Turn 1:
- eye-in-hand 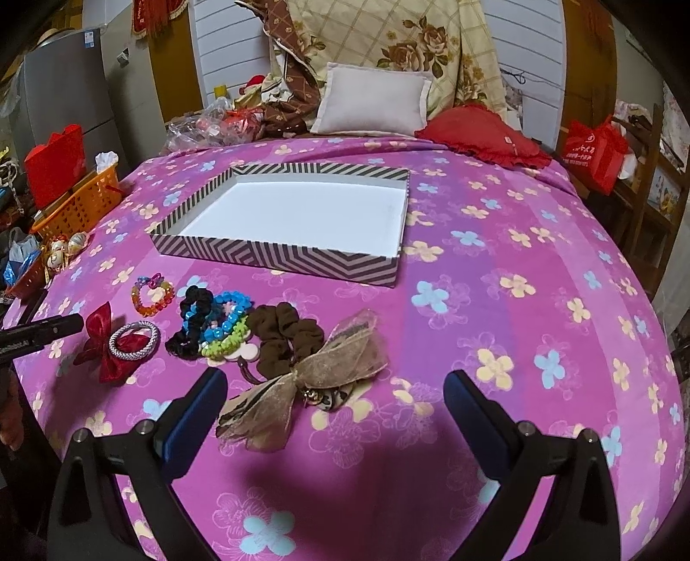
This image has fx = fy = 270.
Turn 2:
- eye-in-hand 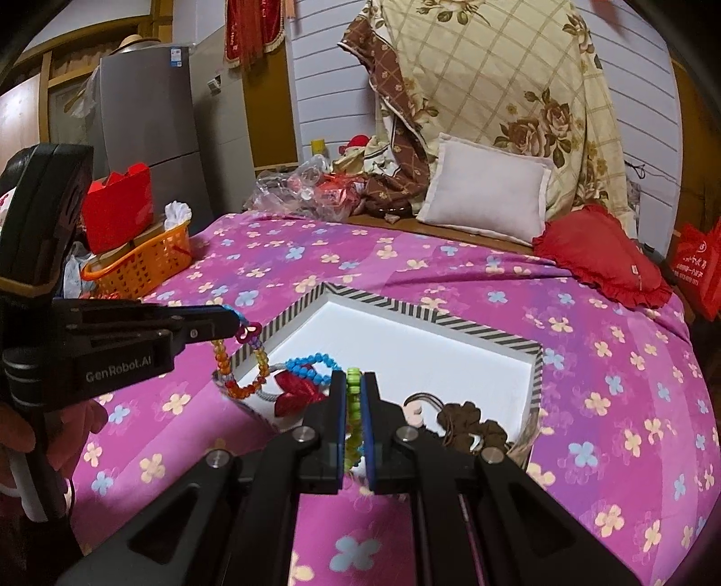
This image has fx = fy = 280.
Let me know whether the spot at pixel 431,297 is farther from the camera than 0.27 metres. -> yes
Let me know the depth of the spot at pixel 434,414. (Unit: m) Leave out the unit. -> 0.263
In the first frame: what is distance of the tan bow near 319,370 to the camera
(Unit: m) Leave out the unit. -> 0.155
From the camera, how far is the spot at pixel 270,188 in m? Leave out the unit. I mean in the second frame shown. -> 0.895
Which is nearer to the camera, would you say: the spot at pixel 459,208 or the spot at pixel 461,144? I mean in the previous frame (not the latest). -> spot at pixel 459,208
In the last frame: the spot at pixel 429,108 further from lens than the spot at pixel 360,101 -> no
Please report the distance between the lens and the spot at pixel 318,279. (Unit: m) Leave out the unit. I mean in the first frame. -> 0.264
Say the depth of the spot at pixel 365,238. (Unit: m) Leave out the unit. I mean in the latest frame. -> 0.665
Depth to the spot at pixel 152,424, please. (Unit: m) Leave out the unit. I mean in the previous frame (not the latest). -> 0.062
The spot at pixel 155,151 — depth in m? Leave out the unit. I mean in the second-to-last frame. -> 1.263
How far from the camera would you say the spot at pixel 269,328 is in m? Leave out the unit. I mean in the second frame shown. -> 0.355
